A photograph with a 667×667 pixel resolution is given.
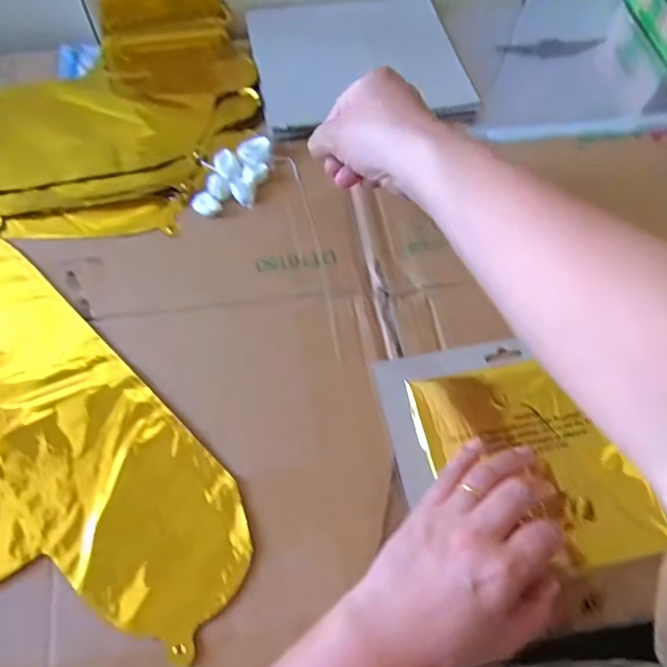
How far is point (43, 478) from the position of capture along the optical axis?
32.0cm

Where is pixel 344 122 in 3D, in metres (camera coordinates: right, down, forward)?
(0.007, -0.134, 0.334)

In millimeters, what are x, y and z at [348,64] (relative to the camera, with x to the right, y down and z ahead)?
(14, -261, 513)

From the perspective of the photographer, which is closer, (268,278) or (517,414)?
(517,414)

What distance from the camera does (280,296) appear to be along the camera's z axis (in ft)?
1.29

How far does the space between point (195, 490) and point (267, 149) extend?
11.67 inches

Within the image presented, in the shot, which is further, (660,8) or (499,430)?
(660,8)

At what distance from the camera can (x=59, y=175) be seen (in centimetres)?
44.0

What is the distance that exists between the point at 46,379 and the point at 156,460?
10.1 centimetres

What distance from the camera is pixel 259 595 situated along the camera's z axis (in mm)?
301

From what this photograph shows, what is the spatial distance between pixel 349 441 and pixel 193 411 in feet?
0.36

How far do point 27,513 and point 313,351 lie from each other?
21.3 cm

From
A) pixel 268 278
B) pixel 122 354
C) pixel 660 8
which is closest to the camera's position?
pixel 122 354

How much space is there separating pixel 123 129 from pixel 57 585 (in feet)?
1.23

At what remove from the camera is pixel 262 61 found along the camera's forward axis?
0.51m

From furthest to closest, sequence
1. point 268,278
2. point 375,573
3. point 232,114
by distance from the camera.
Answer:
point 232,114, point 268,278, point 375,573

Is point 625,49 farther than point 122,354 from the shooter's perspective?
Yes

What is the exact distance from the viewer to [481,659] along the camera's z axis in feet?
0.87

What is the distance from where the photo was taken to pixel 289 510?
0.32 metres

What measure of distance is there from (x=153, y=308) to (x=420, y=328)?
204mm

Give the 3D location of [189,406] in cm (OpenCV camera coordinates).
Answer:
(-9.9, 5.1, 34.7)

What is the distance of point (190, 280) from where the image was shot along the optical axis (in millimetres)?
399

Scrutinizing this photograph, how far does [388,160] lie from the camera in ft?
1.03
